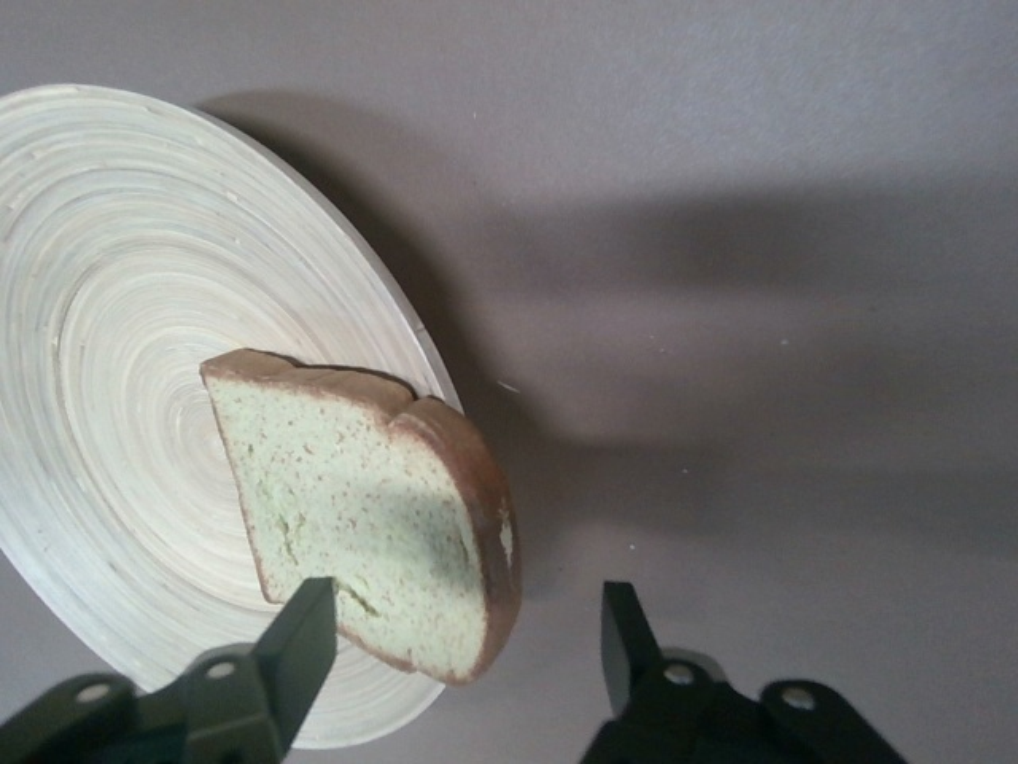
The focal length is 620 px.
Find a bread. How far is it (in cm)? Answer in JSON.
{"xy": [373, 508], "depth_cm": 20.8}
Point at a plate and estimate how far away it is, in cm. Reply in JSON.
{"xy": [113, 285], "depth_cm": 27.1}
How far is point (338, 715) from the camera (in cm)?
28.6
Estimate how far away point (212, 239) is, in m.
0.239
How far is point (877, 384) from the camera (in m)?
0.191
